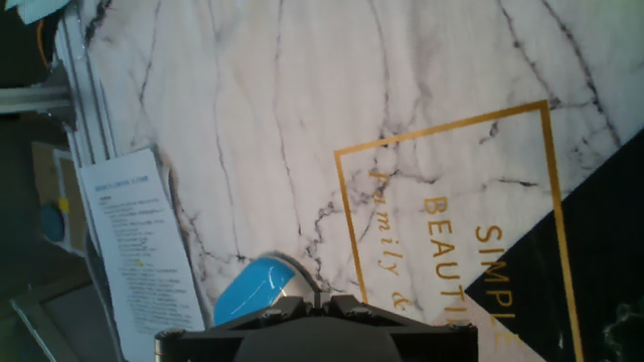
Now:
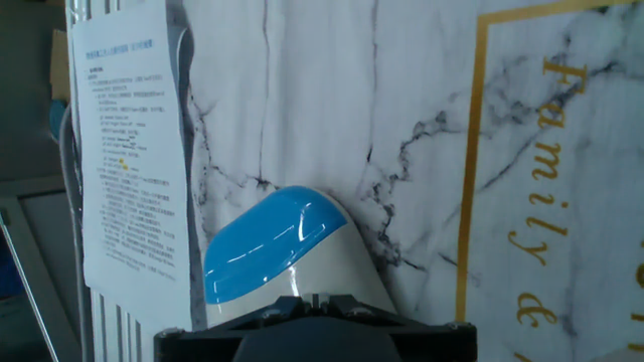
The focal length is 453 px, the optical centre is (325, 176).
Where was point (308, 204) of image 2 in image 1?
[271, 267]
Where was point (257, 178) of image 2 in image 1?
[237, 255]
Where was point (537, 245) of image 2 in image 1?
[392, 265]
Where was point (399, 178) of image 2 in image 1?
[318, 241]
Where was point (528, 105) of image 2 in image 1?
[367, 194]
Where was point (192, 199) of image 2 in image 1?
[196, 278]
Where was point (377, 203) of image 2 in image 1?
[311, 258]
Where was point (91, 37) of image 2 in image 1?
[97, 176]
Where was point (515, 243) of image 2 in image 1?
[382, 266]
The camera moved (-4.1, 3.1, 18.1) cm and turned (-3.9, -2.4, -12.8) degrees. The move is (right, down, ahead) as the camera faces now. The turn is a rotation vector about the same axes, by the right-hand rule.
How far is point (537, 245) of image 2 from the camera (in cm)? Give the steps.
Same point in image 1: (392, 265)
Lens distortion: small
Corrected for the turn = (392, 265) rotated by (3.9, 2.4, 12.8) degrees = (393, 249)
Disparity in x = 393 - 537 = -144 px
Pixels from centre = 393 - 325 = 68 px
Depth = (focal length * move right - pixels from centre * move ahead) / disparity = (453 * (-4.1) - 68 * 18.1) / (-144) = (-1857.3 - 1230.8) / (-144) = -3088.1 / (-144) = 21.4 cm
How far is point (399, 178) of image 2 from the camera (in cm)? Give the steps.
Same point in image 1: (318, 241)
Lens distortion: small
Corrected for the turn = (318, 241) rotated by (3.9, 2.4, 12.8) degrees = (326, 209)
Disparity in x = 326 - 399 = -73 px
Pixels from centre = 326 - 325 = 1 px
Depth = (focal length * move right - pixels from centre * move ahead) / disparity = (453 * (-4.1) - 1 * 18.1) / (-73) = (-1857.3 - 18.1) / (-73) = -1875.4 / (-73) = 25.7 cm
